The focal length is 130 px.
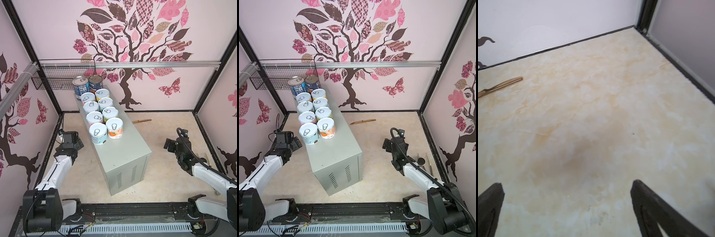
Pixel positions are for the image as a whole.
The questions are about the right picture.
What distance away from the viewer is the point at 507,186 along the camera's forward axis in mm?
199

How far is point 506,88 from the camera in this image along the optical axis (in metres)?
0.31

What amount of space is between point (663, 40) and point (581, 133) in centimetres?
39.5

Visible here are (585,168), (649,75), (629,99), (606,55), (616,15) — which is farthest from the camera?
(616,15)

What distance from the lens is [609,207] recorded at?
0.20 m

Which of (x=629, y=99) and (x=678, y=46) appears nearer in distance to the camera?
(x=629, y=99)

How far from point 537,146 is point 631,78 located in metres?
0.25

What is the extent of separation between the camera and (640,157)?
0.24 m

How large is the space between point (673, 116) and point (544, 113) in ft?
0.82

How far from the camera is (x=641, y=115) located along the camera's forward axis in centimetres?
28.1

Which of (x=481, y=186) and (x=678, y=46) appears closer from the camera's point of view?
(x=481, y=186)

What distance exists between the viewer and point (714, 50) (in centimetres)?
34.8

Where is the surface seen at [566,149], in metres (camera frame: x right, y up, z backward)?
(-0.055, -0.053, -0.237)

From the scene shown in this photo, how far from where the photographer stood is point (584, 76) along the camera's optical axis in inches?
13.10

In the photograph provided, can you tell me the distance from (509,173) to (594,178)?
147 millimetres

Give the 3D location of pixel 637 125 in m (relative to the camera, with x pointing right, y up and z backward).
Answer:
(0.072, -0.011, -0.270)

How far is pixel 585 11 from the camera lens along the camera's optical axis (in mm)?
399
